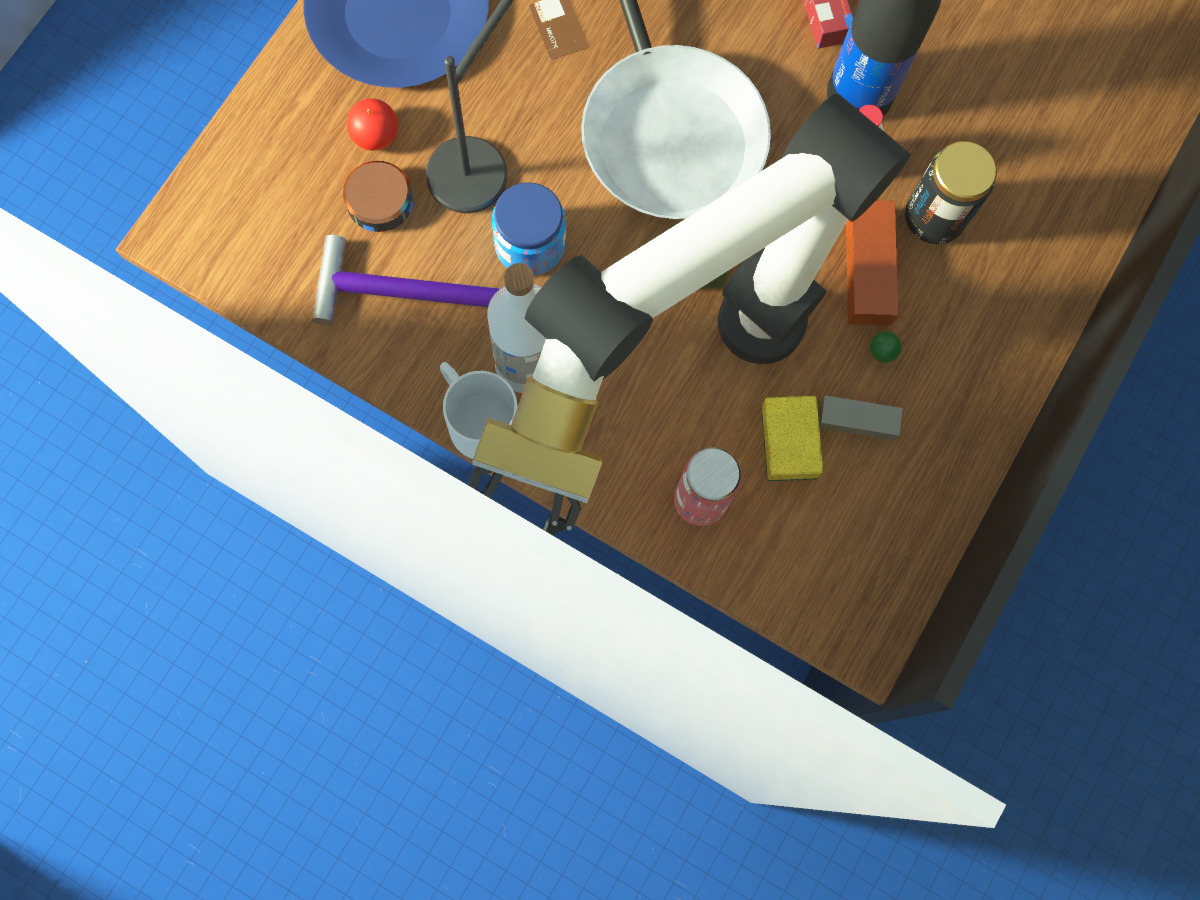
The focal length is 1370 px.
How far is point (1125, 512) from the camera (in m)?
2.505
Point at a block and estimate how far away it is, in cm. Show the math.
Pixel: (872, 266)
Opposite edges: (847, 263), (896, 262)
Size in pixels = sqrt((896 - 847)^2 + (263 - 262)^2) = 49 px
Real size ≈ 6.1 cm
Distance from the camera = focal length * real size / size in pixels = 1370 * 6.1 / 49 = 170.6 cm
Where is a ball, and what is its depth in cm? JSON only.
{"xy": [885, 347], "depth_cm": 167.7}
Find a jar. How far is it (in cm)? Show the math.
Pixel: (950, 192)
Opposite edges: (924, 174), (977, 210)
Size in pixels = sqrt((977 - 924)^2 + (210 - 174)^2) = 64 px
Real size ≈ 7.6 cm
Distance from the camera = focal length * real size / size in pixels = 1370 * 7.6 / 64 = 162.7 cm
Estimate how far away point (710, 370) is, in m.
1.703
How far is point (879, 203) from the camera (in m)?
1.720
